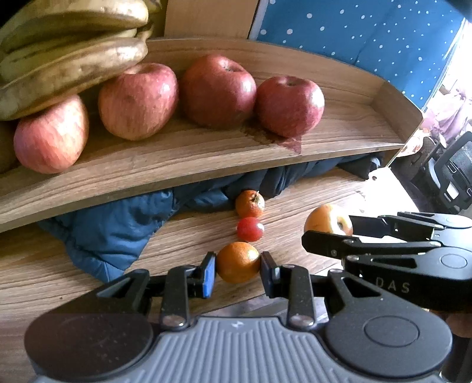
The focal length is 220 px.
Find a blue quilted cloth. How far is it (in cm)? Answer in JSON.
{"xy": [105, 237], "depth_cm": 14.8}
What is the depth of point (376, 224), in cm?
16.8
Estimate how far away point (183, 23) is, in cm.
14.7
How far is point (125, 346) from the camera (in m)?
0.043
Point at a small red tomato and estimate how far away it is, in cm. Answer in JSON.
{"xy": [250, 226], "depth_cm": 19.9}
